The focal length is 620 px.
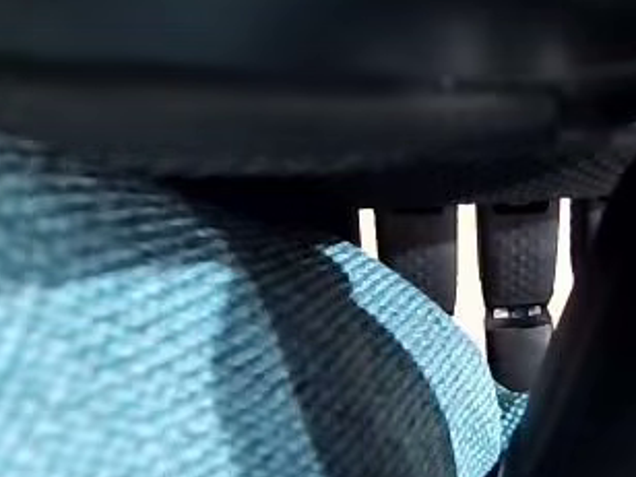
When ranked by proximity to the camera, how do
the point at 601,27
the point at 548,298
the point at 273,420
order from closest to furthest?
the point at 601,27 < the point at 273,420 < the point at 548,298

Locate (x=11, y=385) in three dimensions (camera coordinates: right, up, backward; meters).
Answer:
(-0.025, -0.012, -0.059)

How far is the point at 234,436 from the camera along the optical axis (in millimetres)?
72

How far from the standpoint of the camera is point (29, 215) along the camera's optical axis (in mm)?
66

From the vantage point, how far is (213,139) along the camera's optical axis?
73 millimetres

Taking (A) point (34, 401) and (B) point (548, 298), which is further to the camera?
(B) point (548, 298)

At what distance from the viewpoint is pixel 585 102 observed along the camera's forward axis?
0.064 meters

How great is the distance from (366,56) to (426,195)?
0.104 ft

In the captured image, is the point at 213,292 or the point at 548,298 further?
the point at 548,298

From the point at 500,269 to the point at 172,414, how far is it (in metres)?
0.088

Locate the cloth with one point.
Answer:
(79, 465)

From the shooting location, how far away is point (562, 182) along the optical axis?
84 mm

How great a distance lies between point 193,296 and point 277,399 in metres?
0.016

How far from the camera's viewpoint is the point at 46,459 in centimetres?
5.8

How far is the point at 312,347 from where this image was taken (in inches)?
3.22

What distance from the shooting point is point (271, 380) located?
77 millimetres

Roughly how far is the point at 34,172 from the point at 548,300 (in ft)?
0.354

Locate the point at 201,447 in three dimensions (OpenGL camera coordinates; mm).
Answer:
(-12, -22, -69)
